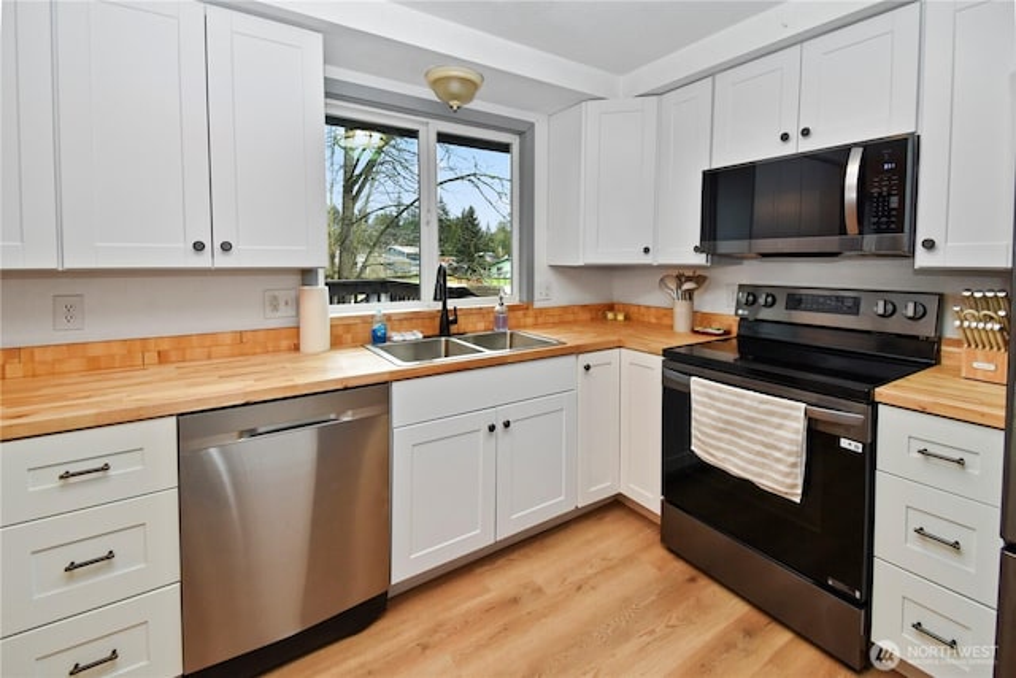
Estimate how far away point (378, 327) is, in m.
2.28
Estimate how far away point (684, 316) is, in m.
2.66
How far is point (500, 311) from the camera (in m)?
2.65
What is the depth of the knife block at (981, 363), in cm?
153.1
